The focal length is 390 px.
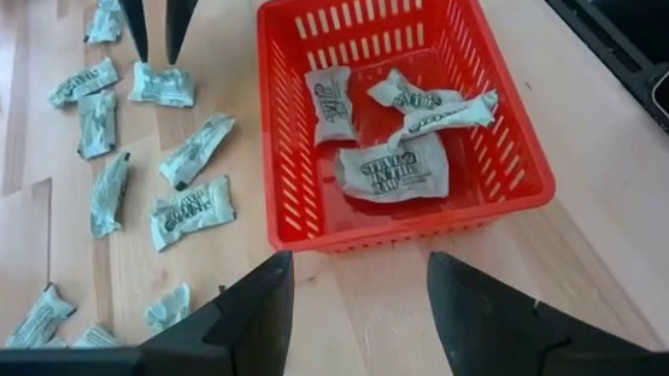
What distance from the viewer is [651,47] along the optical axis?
225 mm

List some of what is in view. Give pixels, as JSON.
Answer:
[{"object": "red mesh plastic basket", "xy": [504, 100]}]

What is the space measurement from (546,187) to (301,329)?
0.130 m

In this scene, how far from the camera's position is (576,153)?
0.208 meters

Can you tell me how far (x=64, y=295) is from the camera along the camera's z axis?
0.233 m

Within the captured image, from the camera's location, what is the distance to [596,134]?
0.210 m

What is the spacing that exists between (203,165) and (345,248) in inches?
4.41

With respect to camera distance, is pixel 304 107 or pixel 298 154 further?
pixel 304 107

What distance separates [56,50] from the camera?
1.137 ft

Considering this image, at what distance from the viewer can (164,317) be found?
0.209 meters

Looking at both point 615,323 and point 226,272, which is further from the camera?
point 226,272

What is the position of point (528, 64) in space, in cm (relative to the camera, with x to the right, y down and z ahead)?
(11.7, -7.4, 23.8)

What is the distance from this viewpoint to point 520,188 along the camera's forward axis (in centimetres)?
16.5

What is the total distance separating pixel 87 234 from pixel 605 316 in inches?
11.59

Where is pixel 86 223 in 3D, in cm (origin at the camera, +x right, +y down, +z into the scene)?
(-16.6, 2.4, 25.4)

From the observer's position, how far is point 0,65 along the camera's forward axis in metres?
0.353

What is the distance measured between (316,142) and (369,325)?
107 mm

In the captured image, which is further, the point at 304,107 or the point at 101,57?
the point at 101,57
